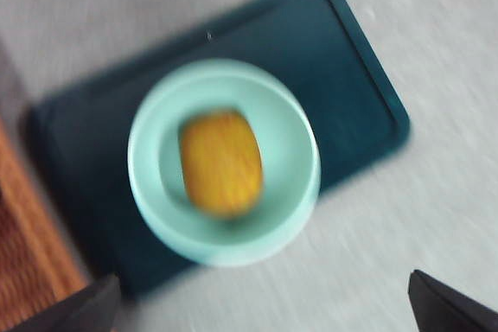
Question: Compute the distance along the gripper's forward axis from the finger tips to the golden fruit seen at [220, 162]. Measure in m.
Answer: 0.148 meters

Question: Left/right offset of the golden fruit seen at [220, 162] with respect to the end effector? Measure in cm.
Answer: left 3.1 centimeters

